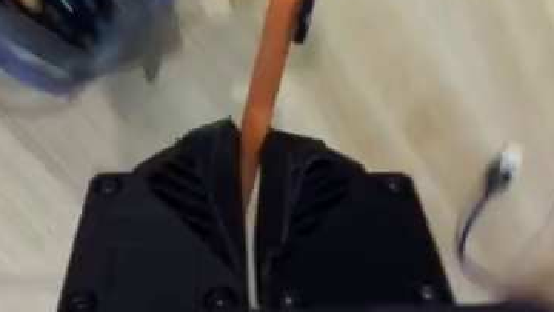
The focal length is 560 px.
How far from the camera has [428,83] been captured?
377mm

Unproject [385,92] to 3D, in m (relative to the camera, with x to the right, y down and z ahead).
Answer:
(0.070, -0.041, 0.367)

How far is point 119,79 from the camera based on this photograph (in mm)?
303

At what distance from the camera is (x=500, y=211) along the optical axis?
43.0cm

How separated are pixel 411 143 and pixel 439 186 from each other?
0.136ft

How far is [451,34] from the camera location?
373 mm

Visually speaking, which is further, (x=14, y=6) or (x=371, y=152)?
(x=371, y=152)

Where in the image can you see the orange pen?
(273, 33)

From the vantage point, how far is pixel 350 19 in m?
0.34

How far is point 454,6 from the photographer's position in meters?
0.37

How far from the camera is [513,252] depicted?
445 mm

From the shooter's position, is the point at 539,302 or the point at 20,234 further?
the point at 539,302

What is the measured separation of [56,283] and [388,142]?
22.2cm

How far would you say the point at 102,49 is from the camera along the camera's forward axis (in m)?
0.26

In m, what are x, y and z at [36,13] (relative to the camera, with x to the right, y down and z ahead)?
(-0.114, -0.068, 0.255)

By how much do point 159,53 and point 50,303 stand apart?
156 millimetres

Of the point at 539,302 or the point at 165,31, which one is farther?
the point at 539,302

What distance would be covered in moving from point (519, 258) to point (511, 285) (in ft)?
0.07
